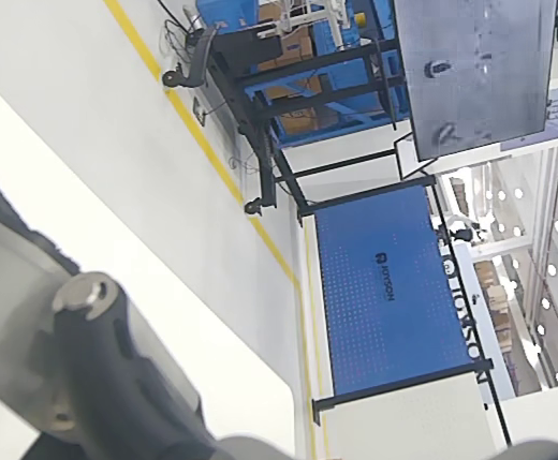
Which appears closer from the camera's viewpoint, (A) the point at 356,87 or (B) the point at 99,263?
(B) the point at 99,263

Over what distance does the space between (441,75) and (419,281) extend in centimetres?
159.8

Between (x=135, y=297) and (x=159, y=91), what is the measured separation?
5.939 ft

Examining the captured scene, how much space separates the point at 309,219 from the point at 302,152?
0.654m

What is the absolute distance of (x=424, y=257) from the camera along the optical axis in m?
3.611

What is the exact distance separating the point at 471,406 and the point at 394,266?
1.055m

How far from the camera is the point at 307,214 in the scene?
4.176 metres

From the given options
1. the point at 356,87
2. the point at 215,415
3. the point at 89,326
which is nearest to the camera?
the point at 89,326

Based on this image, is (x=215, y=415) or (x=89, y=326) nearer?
(x=89, y=326)

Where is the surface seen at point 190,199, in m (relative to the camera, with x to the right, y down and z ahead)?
(-0.373, -0.133, 2.337)

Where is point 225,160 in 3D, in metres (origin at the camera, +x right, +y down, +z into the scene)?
(-0.278, -0.368, 2.805)

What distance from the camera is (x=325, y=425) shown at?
3393 millimetres

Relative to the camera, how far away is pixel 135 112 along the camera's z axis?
6.534ft

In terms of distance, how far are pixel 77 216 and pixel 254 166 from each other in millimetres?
2815

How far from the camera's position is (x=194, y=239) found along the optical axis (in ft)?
7.599

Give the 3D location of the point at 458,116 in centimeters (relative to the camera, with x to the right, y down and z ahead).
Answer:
(98.1, -61.7, 269.1)

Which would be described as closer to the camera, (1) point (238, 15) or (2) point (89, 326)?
(2) point (89, 326)

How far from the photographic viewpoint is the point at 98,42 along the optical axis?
181.7 centimetres

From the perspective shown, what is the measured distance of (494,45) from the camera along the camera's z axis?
2.263 metres

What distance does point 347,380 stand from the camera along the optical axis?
3.454 meters

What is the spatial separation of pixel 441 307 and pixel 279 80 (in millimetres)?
1810

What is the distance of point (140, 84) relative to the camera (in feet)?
6.757

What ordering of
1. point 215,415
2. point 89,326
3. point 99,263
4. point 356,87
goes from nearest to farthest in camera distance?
point 89,326, point 99,263, point 215,415, point 356,87
